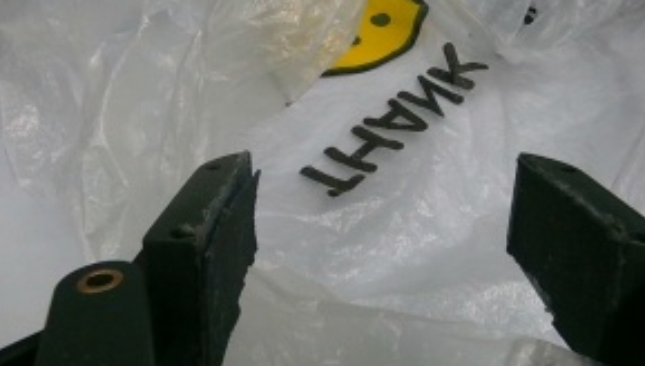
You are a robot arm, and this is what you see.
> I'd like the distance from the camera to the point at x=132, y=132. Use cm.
21.8 cm.
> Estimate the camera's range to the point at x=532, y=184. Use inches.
3.7 in.
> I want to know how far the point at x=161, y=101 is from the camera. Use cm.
22.9 cm.
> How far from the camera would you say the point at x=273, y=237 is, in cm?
18.8 cm.
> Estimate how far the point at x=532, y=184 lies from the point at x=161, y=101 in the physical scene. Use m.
0.183 m.
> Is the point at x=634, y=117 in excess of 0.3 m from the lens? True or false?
False.
